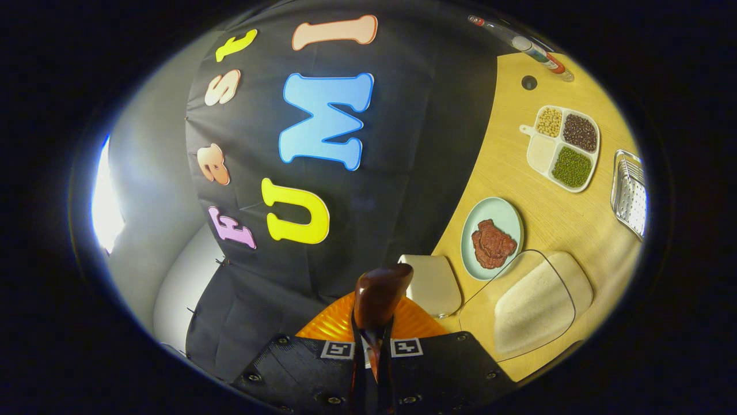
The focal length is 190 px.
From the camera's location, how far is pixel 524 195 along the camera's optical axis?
0.941 ft

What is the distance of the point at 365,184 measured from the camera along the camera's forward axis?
1.933ft

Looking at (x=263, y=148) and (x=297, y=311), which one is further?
(x=297, y=311)

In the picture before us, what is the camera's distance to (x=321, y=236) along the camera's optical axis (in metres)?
0.703

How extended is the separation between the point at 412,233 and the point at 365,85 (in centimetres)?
58.4

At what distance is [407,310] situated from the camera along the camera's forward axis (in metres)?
0.097

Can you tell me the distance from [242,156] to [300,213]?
362 mm

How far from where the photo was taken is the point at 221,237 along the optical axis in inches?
28.71

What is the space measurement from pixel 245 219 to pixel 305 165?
427 mm

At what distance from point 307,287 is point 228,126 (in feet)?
2.922

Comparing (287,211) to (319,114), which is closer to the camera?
(319,114)

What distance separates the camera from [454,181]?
0.542m

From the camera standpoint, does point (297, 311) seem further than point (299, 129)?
Yes

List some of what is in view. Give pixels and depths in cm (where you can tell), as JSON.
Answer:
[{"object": "dark wooden spoon", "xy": [380, 294], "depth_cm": 8.0}, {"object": "bottle", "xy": [521, 40]}, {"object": "wooden table", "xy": [553, 219]}, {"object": "metal rack", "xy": [629, 192]}, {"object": "rice container", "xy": [541, 302]}]

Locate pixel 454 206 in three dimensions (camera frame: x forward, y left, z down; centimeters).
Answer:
(59.2, -29.4, -2.0)

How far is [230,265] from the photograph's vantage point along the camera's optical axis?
72.9 cm

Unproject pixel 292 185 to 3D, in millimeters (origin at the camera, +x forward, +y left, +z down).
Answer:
(620, 276, -105)

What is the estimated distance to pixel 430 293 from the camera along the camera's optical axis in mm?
417
